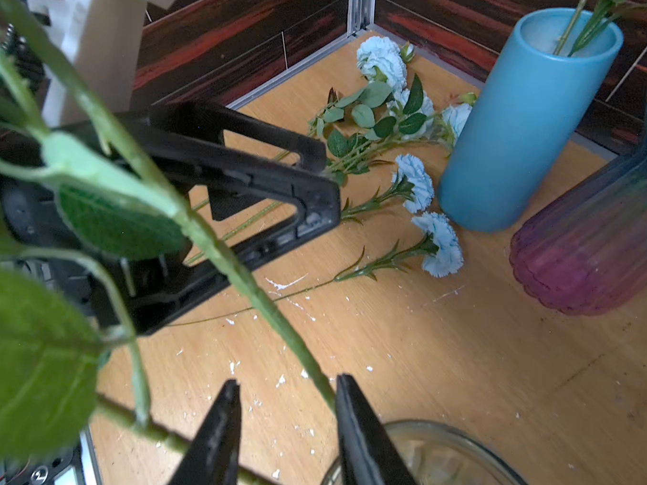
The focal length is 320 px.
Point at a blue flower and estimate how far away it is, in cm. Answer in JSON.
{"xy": [442, 264], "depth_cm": 36.0}
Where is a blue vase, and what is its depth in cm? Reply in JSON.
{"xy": [540, 87], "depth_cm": 26.6}
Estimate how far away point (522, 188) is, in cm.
33.2
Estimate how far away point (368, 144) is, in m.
0.487
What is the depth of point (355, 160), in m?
0.479
